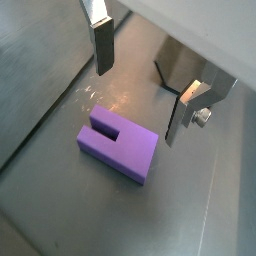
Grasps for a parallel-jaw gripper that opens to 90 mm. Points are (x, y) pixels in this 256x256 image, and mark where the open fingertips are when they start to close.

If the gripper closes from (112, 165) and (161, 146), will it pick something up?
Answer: No

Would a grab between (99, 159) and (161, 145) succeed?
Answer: No

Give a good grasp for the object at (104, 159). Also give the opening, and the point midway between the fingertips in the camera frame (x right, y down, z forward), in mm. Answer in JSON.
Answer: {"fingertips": [[101, 179], [124, 112]], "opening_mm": 88, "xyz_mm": [-15, 15, 226]}

